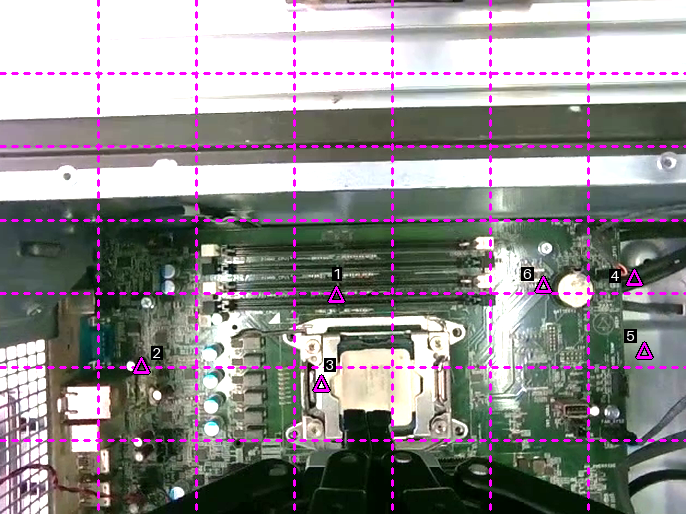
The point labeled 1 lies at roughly 25 centimetres from the camera.
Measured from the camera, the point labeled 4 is 26 centimetres away.
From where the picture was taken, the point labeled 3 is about 24 centimetres away.
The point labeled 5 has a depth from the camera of 26 centimetres.
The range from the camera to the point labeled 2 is 24 centimetres.
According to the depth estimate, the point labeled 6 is 25 centimetres from the camera.
